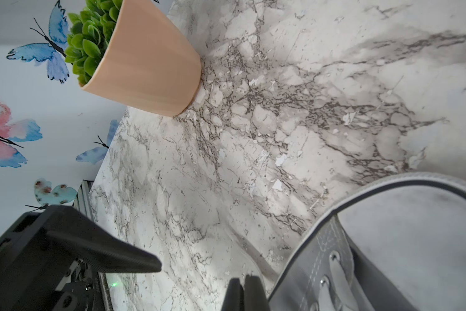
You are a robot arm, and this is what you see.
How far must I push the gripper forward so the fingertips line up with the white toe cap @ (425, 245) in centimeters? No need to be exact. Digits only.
1

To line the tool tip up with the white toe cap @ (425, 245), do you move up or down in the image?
up

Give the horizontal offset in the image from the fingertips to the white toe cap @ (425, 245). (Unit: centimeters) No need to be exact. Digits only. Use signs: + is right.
+9

